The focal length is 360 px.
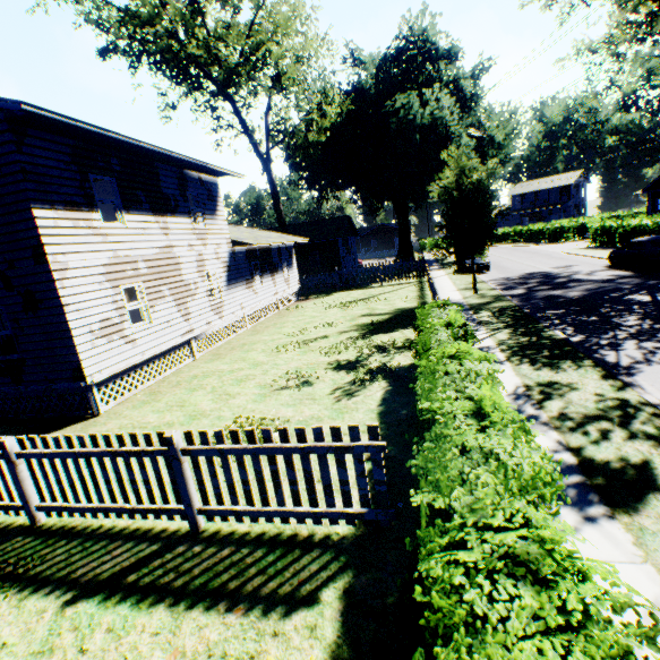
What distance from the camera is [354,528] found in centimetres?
513

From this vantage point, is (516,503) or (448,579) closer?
(448,579)

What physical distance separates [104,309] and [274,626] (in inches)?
415

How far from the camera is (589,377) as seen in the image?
26.7 feet

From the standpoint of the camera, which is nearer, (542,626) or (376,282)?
(542,626)

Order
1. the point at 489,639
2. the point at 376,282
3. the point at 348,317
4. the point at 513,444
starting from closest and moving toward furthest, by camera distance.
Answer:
the point at 489,639, the point at 513,444, the point at 348,317, the point at 376,282

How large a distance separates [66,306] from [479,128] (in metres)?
48.0

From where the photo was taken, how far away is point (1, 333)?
36.1 ft

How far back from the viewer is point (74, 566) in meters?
5.33

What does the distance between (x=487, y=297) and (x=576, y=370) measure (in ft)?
34.4

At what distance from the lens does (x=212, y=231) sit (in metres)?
17.7

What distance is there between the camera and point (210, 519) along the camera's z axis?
18.5 ft

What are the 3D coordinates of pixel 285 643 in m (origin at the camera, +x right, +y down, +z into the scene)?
(-0.45, 3.23, 3.80)

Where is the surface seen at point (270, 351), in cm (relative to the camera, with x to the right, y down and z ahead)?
(-247, 89, 1514)

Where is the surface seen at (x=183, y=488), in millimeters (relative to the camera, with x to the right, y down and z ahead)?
(-2141, 2330, 5428)

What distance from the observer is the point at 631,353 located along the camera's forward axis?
30.4ft

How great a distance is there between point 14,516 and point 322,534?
5855mm

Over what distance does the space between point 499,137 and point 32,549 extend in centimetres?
4933

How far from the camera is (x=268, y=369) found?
1279 cm

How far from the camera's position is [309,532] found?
5.20 m

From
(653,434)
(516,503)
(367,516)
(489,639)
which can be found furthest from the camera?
(653,434)

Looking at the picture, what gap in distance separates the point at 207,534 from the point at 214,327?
12.8 m

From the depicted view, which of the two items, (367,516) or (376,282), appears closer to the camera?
(367,516)
